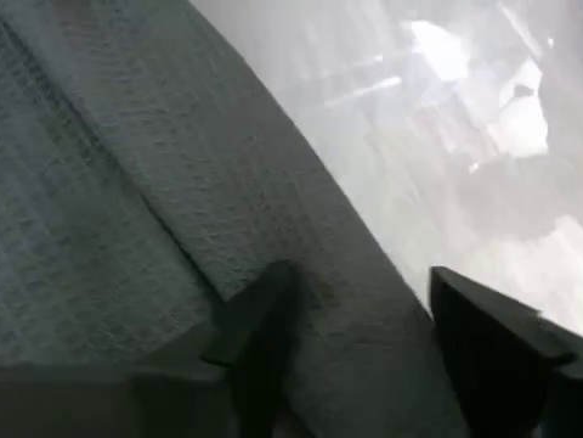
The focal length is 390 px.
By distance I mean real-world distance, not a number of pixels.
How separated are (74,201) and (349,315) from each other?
0.084 metres

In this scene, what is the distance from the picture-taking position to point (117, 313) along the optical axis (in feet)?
0.355

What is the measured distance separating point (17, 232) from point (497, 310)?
4.72 inches

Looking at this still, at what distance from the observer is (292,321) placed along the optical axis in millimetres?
95

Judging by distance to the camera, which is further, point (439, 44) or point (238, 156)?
point (439, 44)

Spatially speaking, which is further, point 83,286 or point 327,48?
point 327,48

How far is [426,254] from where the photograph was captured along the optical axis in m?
0.128

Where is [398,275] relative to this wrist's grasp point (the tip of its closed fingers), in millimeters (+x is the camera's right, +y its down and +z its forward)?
(12, -3, 8)

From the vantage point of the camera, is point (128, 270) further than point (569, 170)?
No

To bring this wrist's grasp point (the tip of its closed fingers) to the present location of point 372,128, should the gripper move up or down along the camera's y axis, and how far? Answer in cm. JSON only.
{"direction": "up", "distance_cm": 5.3}

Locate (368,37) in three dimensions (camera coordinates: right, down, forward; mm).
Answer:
(31, -72, 155)

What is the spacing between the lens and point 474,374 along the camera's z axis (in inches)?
3.08

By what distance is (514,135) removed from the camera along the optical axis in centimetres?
15.7

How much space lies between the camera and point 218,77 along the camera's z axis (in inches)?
5.13

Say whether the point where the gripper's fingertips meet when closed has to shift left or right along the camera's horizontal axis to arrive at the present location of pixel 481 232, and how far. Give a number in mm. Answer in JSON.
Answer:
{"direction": "right", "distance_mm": 49}

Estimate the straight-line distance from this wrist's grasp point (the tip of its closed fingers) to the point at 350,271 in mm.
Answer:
8

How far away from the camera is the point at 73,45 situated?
12.7 cm

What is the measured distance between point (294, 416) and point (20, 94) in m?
0.122

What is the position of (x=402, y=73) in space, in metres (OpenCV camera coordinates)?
(0.044, -0.058, 0.153)

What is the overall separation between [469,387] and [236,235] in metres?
0.072

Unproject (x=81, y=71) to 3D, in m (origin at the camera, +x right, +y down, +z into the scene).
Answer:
(-0.063, -0.045, 0.125)

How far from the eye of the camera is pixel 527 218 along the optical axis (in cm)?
14.4

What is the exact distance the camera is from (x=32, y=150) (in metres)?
0.119

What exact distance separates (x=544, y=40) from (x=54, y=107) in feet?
0.697

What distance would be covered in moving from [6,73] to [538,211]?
0.615 ft
